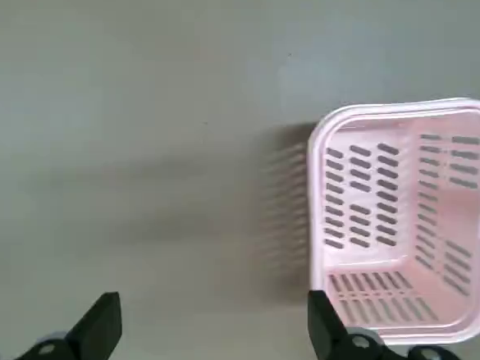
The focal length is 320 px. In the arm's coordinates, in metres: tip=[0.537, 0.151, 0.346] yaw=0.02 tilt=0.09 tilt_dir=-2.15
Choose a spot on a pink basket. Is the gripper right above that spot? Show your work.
Pink basket: at (402, 175)
Going straight down, the gripper lands at: (241, 175)
Error right in the picture ~ 0.244 m
Error up in the picture ~ 0.000 m
Picture right, in the arm's axes = (cos(yaw), sin(yaw)) = (cos(0.02), sin(0.02)) = (1.000, 0.020)
Picture up, in the arm's axes = (-sin(yaw), cos(yaw)) = (-0.020, 1.000)
Move = error right * picture right + error up * picture up = 0.244 * (1.000, 0.020) + 0.000 * (-0.020, 1.000) = (0.244, 0.005) m
New position = tip + move = (0.537, 0.151) + (0.244, 0.005) = (0.781, 0.156) m
Distance to move = sqrt(0.244**2 + 0.005**2) = 0.244 m
Lined up (within 0.02 m)? 0.244 >= 0.02, so no
